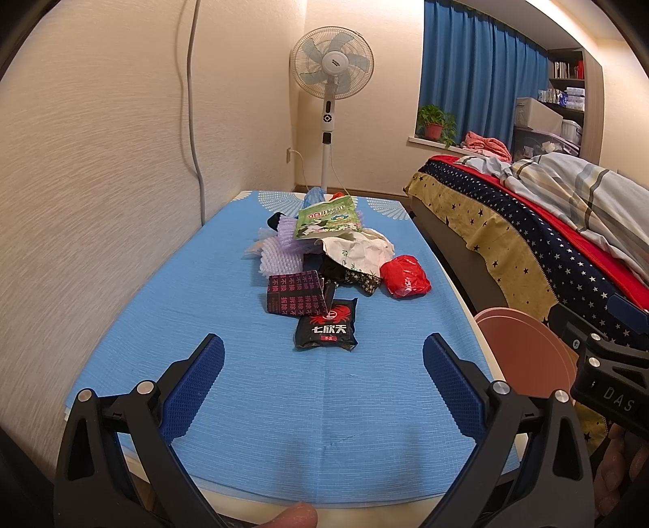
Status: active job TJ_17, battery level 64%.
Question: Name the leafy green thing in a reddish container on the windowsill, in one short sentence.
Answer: It is a potted plant.

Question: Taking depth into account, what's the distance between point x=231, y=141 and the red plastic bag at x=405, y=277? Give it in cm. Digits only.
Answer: 52.5

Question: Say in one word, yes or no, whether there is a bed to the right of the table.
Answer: Yes

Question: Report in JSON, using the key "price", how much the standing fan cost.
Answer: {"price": "cannot tell from the photo"}

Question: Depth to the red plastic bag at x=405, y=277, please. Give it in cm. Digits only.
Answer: 34.2

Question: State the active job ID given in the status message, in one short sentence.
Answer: The active job ID is TJ_17.

